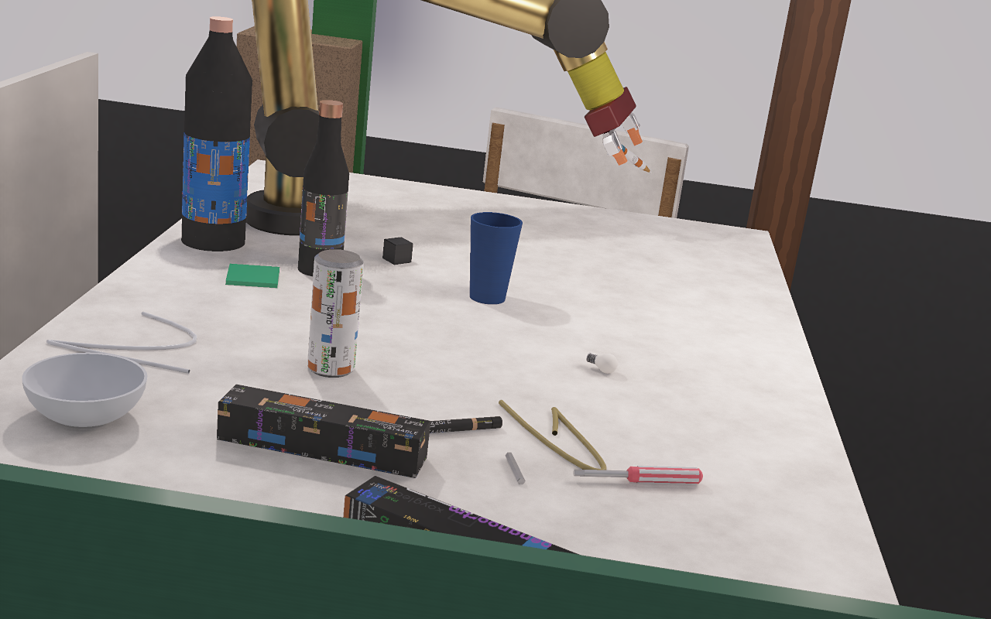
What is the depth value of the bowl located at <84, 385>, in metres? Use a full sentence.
The bowl located at <84, 385> appears at a camera distance of 1.25 m.
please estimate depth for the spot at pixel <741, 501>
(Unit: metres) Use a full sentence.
From the viewpoint of this photo, the spot at pixel <741, 501> is 1.20 m away.
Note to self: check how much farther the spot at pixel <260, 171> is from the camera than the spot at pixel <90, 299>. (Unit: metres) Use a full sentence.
Behind the spot at pixel <90, 299>, at a greater camera distance, sits the spot at pixel <260, 171>, by 0.62 m.
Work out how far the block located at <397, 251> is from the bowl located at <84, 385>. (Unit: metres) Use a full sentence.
A straight line from the block located at <397, 251> to the bowl located at <84, 385> would be 0.58 m long.
